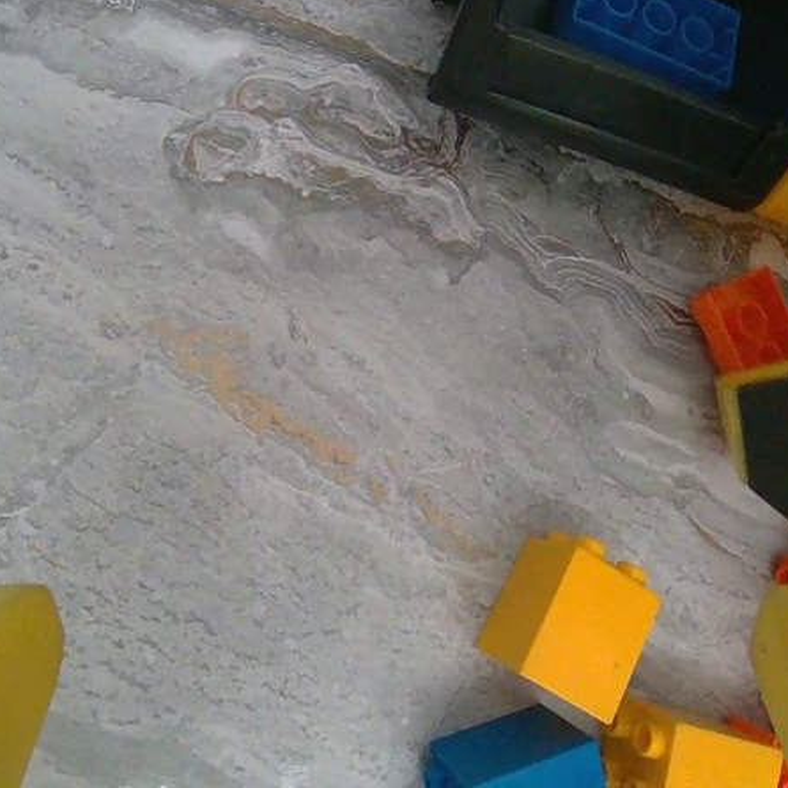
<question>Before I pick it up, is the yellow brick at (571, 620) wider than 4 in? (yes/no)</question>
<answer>no</answer>
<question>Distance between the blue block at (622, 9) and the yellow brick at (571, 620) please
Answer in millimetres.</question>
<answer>201 mm</answer>
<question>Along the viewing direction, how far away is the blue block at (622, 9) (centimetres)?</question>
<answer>24 cm</answer>
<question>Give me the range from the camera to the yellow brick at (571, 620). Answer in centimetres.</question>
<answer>19 cm</answer>
